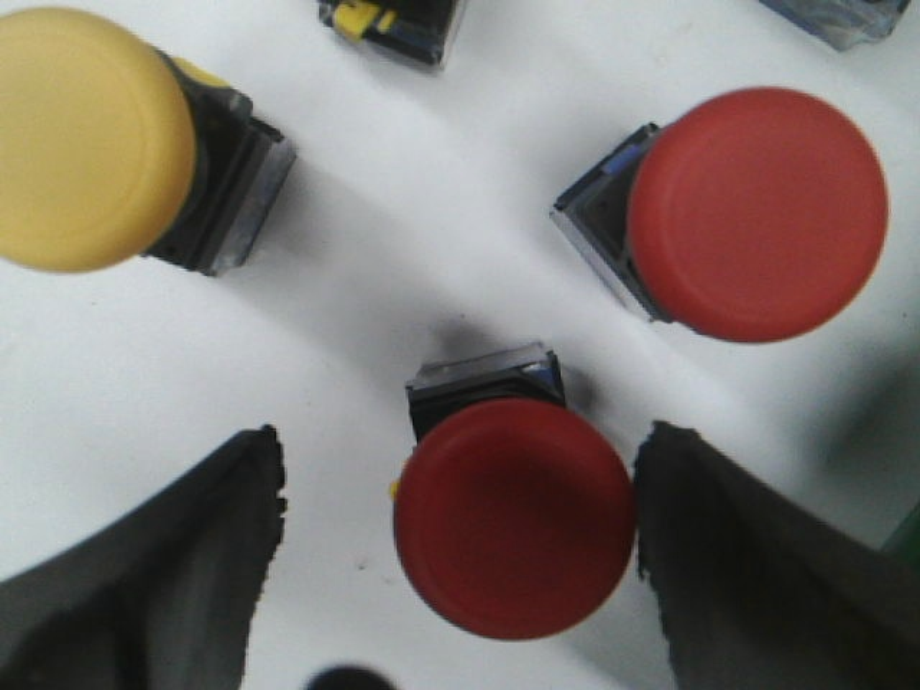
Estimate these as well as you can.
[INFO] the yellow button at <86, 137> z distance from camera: 10.1cm
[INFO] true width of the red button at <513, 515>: 3.7cm
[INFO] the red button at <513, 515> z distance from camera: 10.8cm
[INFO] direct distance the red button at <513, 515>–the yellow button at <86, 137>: 8.3cm
